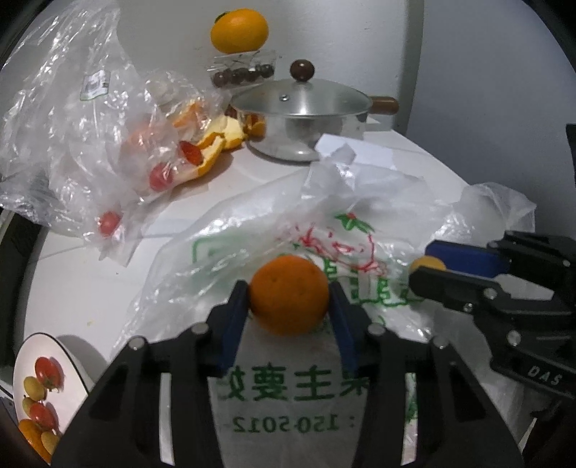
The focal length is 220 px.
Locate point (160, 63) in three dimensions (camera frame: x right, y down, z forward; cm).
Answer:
(-24.7, -33.3, 28.2)

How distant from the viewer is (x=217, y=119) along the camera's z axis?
272mm

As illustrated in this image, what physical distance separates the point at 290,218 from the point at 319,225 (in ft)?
0.06

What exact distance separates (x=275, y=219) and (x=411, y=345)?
9.4cm

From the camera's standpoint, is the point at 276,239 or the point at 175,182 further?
the point at 175,182

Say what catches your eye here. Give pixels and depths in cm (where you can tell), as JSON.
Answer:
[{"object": "orange", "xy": [289, 294], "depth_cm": 10.2}, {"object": "plate", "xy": [25, 354]}, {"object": "table", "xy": [90, 273]}, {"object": "printed plastic bag", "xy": [288, 389], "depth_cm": 10.1}]

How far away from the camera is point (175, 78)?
223 millimetres

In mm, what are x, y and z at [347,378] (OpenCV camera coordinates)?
(35, 84, 103)

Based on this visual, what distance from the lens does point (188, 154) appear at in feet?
0.67

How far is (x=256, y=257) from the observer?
5.08 inches

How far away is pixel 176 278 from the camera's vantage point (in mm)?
110

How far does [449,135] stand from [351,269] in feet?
1.32

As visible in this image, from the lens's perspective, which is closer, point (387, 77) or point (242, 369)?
point (242, 369)

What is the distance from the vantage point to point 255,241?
0.408ft

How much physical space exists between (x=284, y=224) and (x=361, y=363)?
0.08m

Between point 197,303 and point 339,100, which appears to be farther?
point 339,100

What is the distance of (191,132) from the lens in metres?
0.24

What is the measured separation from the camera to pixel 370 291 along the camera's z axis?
0.14 metres
